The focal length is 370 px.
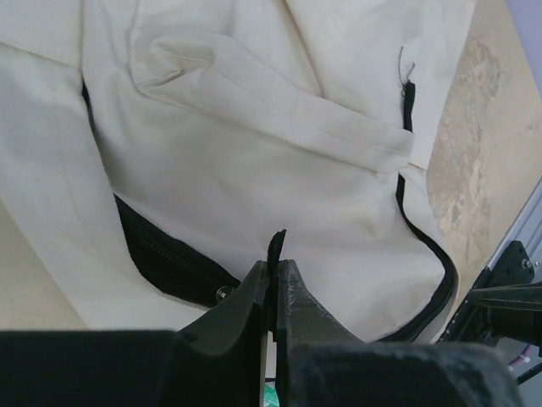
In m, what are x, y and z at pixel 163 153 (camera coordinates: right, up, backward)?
(-0.064, 0.030, -0.224)

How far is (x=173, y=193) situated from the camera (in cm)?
23.0

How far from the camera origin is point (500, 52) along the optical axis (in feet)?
1.572

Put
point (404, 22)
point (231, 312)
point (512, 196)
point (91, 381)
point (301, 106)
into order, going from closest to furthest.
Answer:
point (91, 381)
point (231, 312)
point (301, 106)
point (404, 22)
point (512, 196)

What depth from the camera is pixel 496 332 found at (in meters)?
0.433

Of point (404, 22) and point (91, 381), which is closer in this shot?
point (91, 381)

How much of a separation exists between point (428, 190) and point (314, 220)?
0.677 feet

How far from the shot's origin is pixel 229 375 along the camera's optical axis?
4.8cm

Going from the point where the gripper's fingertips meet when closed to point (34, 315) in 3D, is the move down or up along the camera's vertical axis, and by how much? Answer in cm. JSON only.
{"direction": "down", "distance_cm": 4.4}

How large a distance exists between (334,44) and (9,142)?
202 mm

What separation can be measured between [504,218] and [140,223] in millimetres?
481

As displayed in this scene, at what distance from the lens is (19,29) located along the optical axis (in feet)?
0.631

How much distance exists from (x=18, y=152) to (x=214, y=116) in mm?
103

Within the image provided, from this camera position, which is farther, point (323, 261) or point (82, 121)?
point (323, 261)

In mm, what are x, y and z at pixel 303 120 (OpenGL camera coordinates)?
(23, 57, -251)

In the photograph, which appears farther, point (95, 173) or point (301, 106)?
point (301, 106)

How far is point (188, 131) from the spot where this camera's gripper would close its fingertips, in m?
0.118

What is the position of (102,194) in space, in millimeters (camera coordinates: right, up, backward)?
(-90, 5, -200)

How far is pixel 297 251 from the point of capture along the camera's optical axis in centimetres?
26.4

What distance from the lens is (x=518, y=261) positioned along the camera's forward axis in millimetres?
478

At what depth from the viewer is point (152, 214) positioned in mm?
227

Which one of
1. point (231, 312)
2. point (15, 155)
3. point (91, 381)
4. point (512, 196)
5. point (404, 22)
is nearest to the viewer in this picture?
point (91, 381)

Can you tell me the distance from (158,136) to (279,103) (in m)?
0.080

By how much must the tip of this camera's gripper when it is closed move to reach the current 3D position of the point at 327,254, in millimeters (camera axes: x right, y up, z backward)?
(39, -12, -122)

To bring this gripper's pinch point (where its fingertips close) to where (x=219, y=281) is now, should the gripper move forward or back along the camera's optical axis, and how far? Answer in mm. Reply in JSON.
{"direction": "forward", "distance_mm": 82}

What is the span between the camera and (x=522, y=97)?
0.504 m

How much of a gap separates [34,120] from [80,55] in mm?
44
